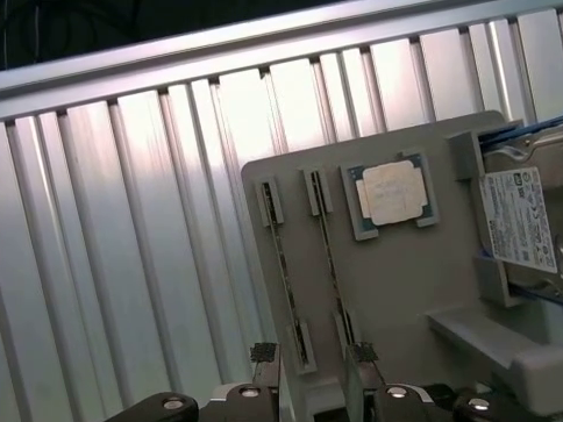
Could you tell me how far apart the point at (93, 20) and the point at (35, 1) really are?
[1] 3.6 inches
[2] 12.0 inches
[3] 6.5 inches

[3]

How far does the point at (165, 88) lie from the point of view of this shot?
[1] 26.9 inches
[2] 14.1 inches
[3] 51.4 inches

[2]

From the viewpoint of this shot, is the point at (93, 20) under 30 inches away?
[1] Yes
[2] No

[2]

Taking depth into account, what's the distance between the point at (165, 88) and the point at (547, 186)?
[1] 21.8 inches
[2] 7.5 inches
[3] 10.7 inches
[4] 15.3 inches

[3]

